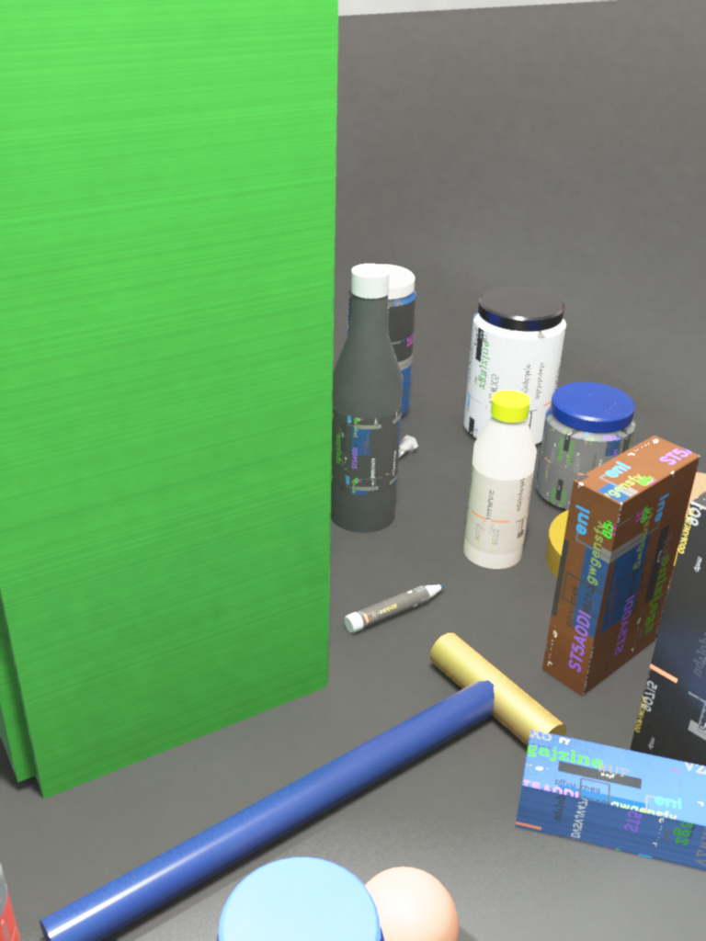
what is distance of the box at column 617, row 561 to the camera
Answer in m. Roughly is fine.
0.66 meters
Given 0.21 meters, is the spot at pixel column 274, row 230 nearer the camera than that?
Nope
What's the 3D distance the bottle at column 500, row 483 to the hammer at column 307, row 796? Answer in m. Roughly is fine.
0.30 meters
How far away from the viewer does the bottle at column 500, row 483 sit? Answer in m. Roughly is fine.
0.79 meters
Straight-line distance, the box at column 617, row 561 to the jar at column 514, row 353? Answer in m. Roughly is fine.
0.34 meters
What is the direct line distance between the spot at pixel column 347, row 684 and the spot at pixel column 571, row 447? Answer in m. Roughly is fine.
0.31 meters
